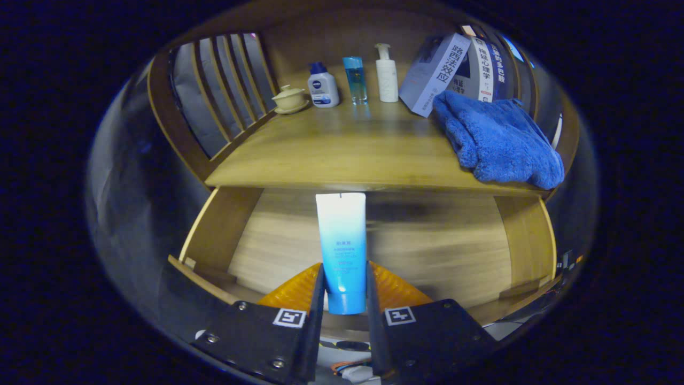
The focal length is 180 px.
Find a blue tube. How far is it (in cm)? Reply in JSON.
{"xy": [340, 206], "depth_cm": 12.9}
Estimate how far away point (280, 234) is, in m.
0.28
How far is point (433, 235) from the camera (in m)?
0.23
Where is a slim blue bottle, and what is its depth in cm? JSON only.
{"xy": [352, 76], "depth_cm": 27.6}
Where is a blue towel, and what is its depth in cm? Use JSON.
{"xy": [488, 150], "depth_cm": 11.9}
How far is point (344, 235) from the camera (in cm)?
12.7
